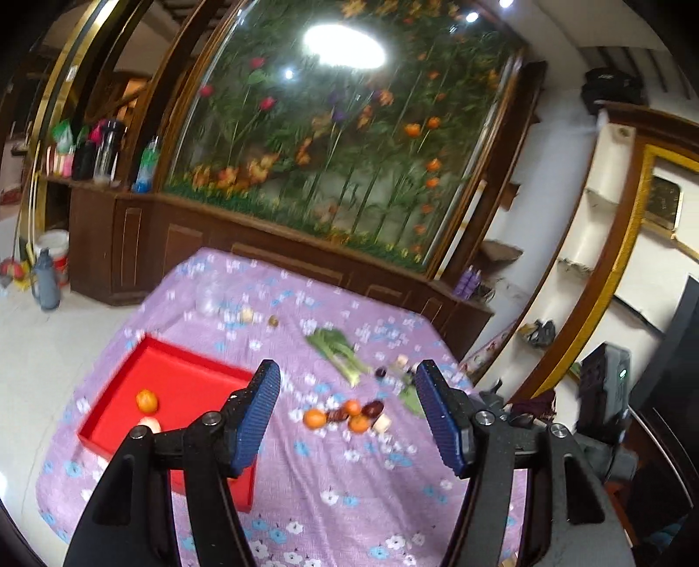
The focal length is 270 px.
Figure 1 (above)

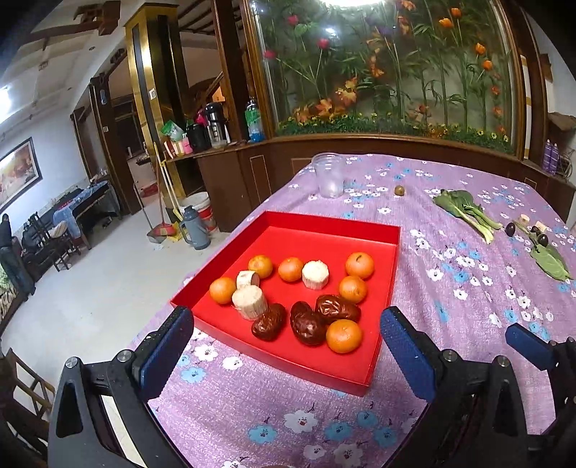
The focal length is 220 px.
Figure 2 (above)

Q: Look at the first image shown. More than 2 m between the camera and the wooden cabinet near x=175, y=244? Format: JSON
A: {"answer": false}
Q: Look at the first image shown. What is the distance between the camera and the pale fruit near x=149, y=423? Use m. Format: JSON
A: {"answer_m": 0.24}
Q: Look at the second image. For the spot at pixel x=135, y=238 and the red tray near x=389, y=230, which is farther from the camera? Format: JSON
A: {"answer": "spot at pixel x=135, y=238"}
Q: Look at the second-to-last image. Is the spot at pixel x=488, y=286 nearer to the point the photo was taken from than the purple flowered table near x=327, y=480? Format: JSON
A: {"answer": false}
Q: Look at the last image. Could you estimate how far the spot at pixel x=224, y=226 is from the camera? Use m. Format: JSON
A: {"answer_m": 1.89}
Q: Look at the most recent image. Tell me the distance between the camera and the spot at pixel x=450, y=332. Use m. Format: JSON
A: {"answer_m": 0.18}
